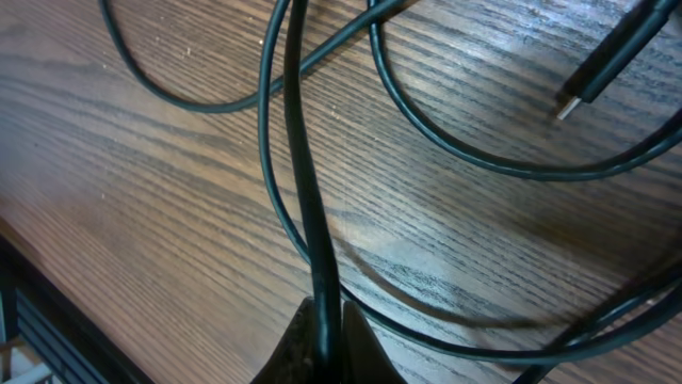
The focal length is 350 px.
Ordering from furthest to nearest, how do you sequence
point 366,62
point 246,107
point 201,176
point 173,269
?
1. point 173,269
2. point 201,176
3. point 246,107
4. point 366,62

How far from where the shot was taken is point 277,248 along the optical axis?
0.163 m

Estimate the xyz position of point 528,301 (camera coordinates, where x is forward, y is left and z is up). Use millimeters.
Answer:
(116, -64, -38)

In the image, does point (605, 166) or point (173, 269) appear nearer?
point (605, 166)

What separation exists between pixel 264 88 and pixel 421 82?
5.9 centimetres

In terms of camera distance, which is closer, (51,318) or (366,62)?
(366,62)

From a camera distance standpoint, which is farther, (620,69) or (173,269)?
(173,269)

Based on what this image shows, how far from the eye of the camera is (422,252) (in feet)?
0.426

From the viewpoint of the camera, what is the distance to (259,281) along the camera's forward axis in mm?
174

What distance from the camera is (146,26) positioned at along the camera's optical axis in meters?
0.169

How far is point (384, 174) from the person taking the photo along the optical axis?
0.130m

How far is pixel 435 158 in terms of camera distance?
119 mm

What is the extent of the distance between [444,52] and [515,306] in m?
0.089

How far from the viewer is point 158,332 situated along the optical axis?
23.1 cm

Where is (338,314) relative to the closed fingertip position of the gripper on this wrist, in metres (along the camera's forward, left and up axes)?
(-0.022, 0.000, 0.009)

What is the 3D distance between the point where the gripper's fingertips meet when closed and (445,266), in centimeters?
5.2

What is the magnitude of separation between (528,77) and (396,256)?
7.6 cm

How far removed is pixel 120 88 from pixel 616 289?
0.238 meters

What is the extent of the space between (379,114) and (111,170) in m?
0.178

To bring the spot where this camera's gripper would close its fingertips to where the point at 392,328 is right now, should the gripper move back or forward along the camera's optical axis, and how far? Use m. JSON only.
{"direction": "forward", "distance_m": 0.046}

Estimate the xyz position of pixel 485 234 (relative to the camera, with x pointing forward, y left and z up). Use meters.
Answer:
(0.118, -0.050, -0.015)

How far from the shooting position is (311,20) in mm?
128

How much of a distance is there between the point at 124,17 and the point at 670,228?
237 millimetres

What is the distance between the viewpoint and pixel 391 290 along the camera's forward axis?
140mm

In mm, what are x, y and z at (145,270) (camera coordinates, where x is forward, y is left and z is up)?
(220, 123, -51)

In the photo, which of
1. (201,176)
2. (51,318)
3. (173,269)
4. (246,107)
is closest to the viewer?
(246,107)

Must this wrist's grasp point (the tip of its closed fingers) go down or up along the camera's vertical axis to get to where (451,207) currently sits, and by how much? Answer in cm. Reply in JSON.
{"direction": "up", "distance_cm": 2.9}
